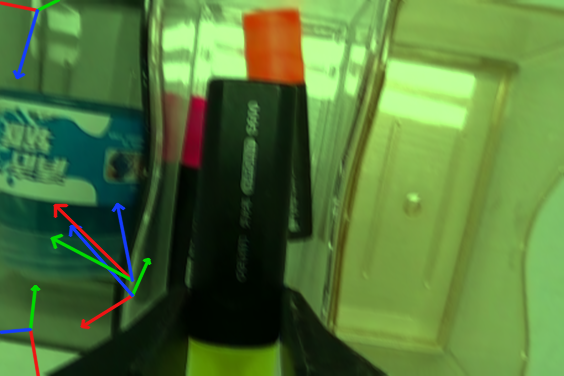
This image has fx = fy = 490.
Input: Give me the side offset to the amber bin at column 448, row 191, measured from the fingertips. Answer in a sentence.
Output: The TCP must translate sideways to align with the amber bin at column 448, row 191, by 10.1 cm to the right.
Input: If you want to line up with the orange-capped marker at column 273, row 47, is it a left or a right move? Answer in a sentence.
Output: Relative to my fingers, the orange-capped marker at column 273, row 47 is on my right.
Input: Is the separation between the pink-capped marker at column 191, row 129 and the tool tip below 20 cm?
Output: Yes.
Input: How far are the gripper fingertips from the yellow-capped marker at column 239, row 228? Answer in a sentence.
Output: The straight-line distance between the gripper tips and the yellow-capped marker at column 239, row 228 is 2.5 cm.
